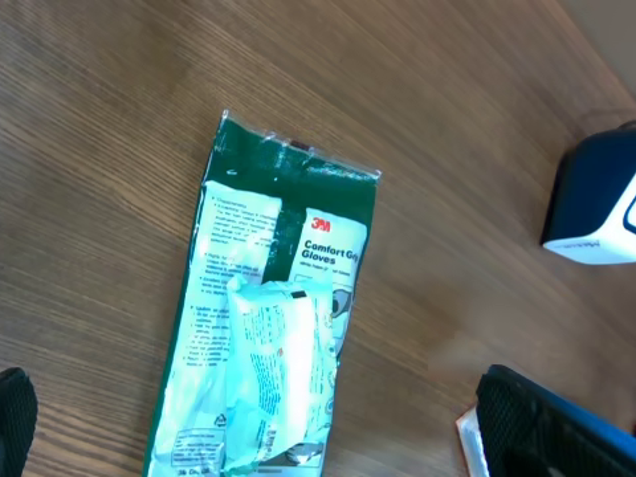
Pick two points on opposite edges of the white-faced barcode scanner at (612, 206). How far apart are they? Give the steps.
True size ≈ 12.1 cm
Opposite edges: (612, 130), (612, 263)
Apparent size = 263 − 130 = 133 px
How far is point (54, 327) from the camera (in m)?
0.248
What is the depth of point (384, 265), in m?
0.341
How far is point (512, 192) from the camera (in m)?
0.397
